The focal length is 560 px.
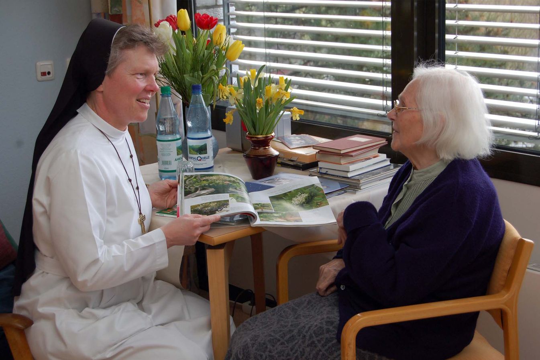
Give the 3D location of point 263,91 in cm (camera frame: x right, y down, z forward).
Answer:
(-2, -32, 203)

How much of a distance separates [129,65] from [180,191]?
414 millimetres

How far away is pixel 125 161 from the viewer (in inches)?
67.2

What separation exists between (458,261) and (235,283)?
5.79 ft

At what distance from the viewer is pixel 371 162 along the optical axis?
201 centimetres

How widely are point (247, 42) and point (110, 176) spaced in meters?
1.64

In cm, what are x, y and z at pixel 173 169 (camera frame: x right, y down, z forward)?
(-35, -4, 202)

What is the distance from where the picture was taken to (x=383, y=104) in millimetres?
2430

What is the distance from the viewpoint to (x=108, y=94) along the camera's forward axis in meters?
1.59

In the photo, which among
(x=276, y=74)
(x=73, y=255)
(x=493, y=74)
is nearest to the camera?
(x=73, y=255)

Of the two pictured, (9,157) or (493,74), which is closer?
(493,74)

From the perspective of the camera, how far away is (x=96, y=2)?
3125mm

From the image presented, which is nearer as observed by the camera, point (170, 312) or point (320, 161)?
point (170, 312)

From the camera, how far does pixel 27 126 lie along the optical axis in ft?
9.85

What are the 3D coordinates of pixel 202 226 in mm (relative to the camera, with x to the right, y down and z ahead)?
(-188, 129, 1568)

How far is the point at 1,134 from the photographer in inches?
114

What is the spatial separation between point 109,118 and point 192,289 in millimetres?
975

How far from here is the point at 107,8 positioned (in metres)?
3.14

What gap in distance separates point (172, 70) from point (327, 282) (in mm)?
1006

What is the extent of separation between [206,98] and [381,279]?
1083mm

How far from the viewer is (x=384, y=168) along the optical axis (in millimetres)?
2041

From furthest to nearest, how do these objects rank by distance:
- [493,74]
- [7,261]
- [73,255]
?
1. [493,74]
2. [7,261]
3. [73,255]

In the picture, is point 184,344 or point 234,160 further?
point 234,160
